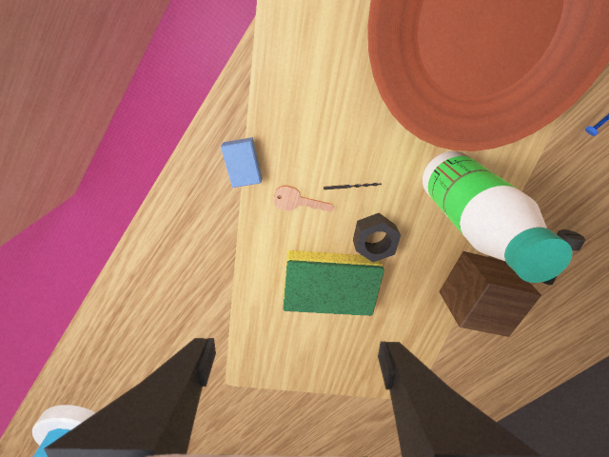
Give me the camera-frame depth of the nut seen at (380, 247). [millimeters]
about 333 mm
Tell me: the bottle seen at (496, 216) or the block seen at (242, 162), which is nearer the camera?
the bottle
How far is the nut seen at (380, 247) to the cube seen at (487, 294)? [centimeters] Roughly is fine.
about 10 cm
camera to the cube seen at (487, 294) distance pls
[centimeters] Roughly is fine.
about 31 cm
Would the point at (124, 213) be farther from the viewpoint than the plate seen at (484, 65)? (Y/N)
Y
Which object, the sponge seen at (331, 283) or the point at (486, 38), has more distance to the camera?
the sponge seen at (331, 283)
